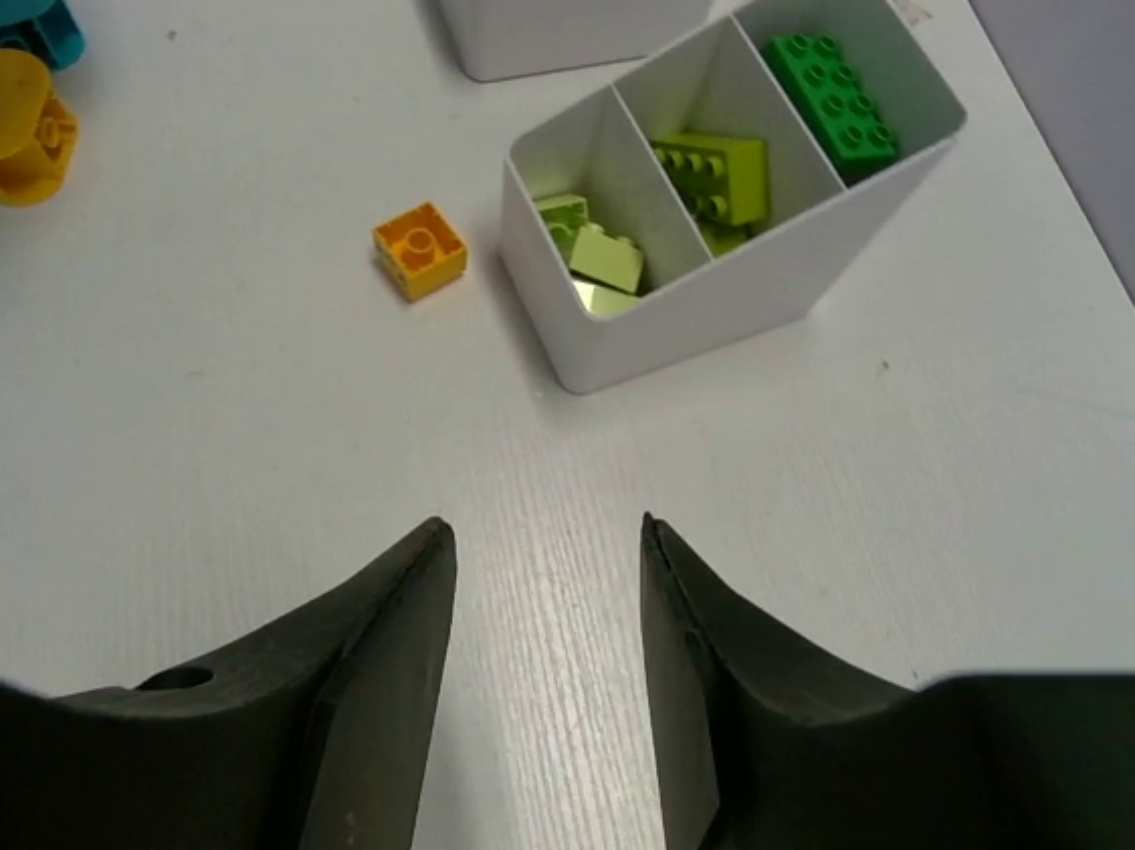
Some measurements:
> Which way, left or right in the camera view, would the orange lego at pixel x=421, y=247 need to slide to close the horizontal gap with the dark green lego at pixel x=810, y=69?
right
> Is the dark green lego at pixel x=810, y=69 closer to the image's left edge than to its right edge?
no
